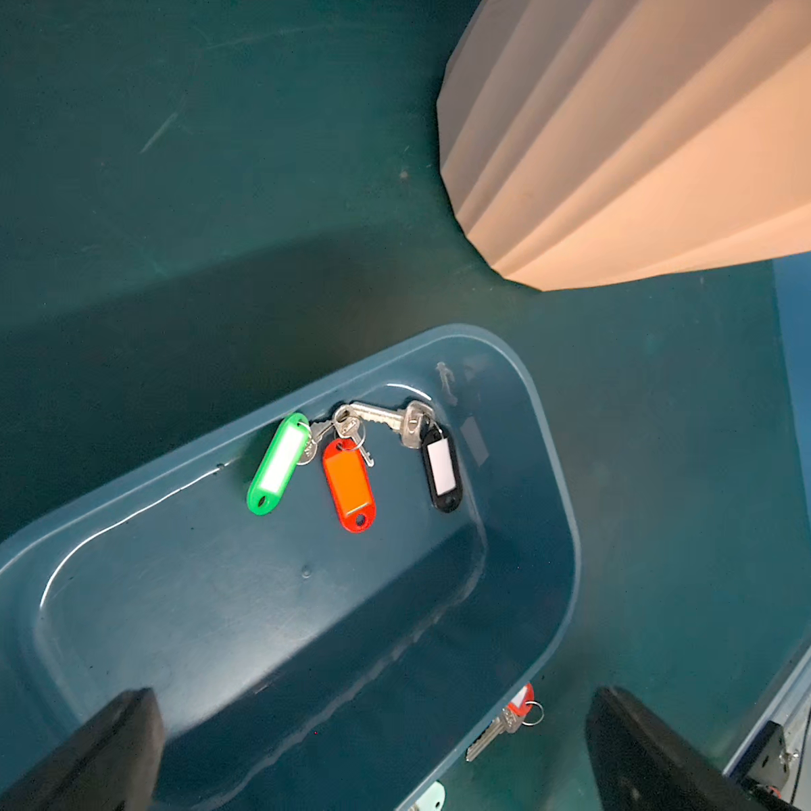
Question: The green-tagged key sideways from the fingers: how far?
[A] right by 0.04m
[B] left by 0.04m
Answer: [B] left by 0.04m

Question: Should the TCP slide left or right to align with the blue-grey storage box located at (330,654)?
[A] left
[B] right
Answer: [A] left

Question: Along the approach direction, how far is the blue-grey storage box past the fingertips?
[A] 0.04m
[B] 0.16m
[C] 0.10m
[D] 0.06m
Answer: [C] 0.10m

Question: If the hand keeps moving straight where it points, how far until the fingertips are level with the green-tagged key?
[A] 0.07m
[B] 0.12m
Answer: [B] 0.12m

